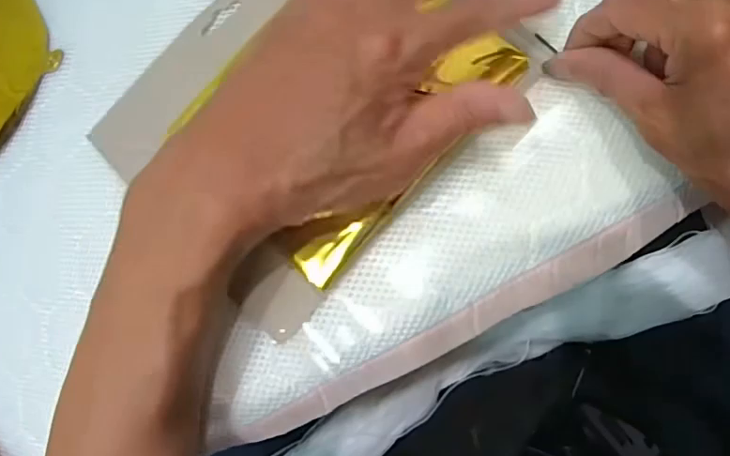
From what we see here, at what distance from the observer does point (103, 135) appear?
29.4 centimetres

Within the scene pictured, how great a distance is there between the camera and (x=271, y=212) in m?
0.214

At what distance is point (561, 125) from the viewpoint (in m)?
0.261

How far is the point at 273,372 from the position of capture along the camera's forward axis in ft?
0.887

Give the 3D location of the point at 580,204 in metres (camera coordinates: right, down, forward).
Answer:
(0.099, -0.013, 0.255)

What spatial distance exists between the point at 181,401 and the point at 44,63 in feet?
0.807

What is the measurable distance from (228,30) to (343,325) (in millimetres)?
172

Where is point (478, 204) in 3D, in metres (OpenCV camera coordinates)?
(0.052, -0.011, 0.263)

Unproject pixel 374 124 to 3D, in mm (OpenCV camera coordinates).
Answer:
(3, -38, 212)

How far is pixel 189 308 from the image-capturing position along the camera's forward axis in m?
0.213

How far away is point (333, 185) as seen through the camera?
215mm

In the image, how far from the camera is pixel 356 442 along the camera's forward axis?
449mm

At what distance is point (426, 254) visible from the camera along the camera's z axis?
0.264 metres

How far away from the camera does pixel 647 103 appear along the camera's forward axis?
0.219 meters
